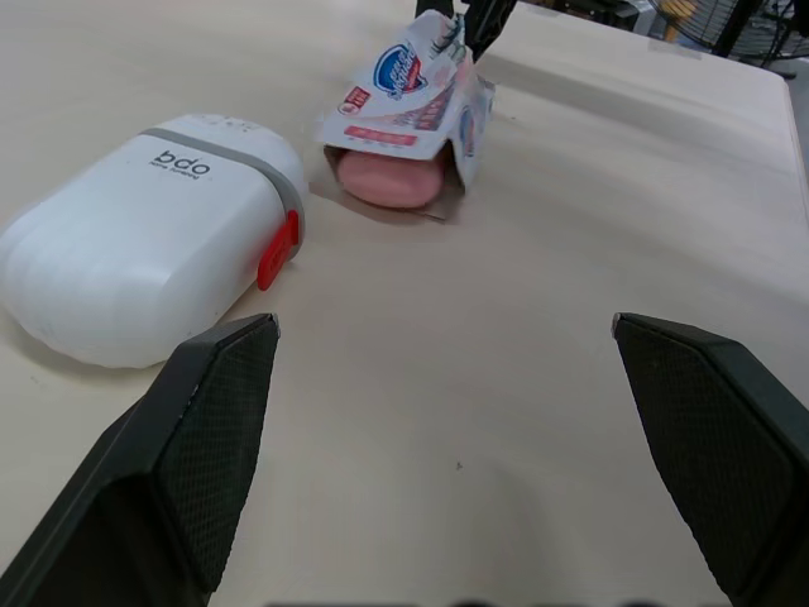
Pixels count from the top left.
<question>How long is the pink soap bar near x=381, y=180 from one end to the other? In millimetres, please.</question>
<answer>48 millimetres</answer>
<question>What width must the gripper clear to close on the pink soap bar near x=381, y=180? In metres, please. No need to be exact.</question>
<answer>0.02 metres</answer>
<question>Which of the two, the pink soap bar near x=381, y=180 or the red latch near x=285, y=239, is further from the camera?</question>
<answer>the pink soap bar</answer>
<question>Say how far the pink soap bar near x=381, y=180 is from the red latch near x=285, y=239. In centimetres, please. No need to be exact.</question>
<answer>7 centimetres</answer>
